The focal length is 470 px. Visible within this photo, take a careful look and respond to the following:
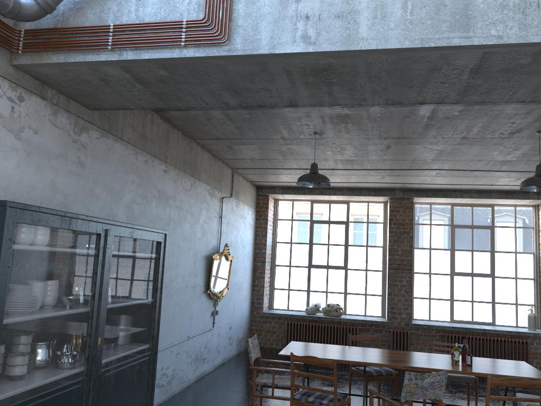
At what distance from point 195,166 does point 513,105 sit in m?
4.58

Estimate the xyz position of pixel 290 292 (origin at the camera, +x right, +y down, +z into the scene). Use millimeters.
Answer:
(523, 2290, 12054)

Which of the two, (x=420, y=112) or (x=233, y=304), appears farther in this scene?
(x=233, y=304)

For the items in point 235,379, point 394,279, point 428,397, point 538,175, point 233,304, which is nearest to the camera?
point 428,397

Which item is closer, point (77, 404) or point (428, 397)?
point (77, 404)

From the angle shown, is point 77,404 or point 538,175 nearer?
point 77,404

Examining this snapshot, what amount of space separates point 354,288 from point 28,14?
32.3 ft

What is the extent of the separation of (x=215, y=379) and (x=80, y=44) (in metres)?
6.11

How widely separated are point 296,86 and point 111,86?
62.7 inches

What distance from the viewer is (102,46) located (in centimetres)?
350

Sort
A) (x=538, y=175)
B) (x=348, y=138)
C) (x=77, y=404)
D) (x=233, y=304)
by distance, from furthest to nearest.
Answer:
1. (x=233, y=304)
2. (x=348, y=138)
3. (x=538, y=175)
4. (x=77, y=404)

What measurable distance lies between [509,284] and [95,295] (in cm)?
1015

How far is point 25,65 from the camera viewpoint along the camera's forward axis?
364 cm

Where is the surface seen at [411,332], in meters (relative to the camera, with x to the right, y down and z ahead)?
(3.16, 2.89, 10.47)

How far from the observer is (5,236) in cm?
286

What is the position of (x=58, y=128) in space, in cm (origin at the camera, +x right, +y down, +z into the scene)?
(-191, -68, 423)

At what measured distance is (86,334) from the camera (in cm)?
377

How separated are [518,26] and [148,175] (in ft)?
14.5

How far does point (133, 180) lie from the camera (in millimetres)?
5600

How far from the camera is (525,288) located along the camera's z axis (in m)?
11.0

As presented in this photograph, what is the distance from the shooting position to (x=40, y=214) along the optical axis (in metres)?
3.17

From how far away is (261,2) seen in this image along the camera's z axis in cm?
328

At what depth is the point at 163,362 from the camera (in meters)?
6.55
